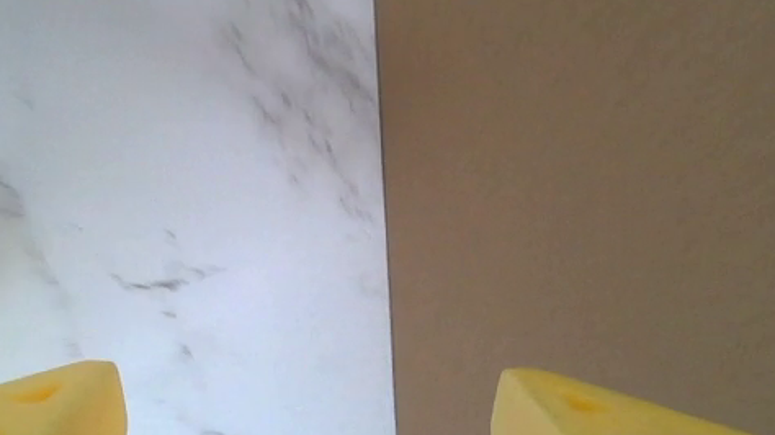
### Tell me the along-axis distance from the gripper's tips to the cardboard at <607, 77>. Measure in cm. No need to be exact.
Approximately 6 centimetres

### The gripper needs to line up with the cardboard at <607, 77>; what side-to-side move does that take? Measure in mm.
60 millimetres right

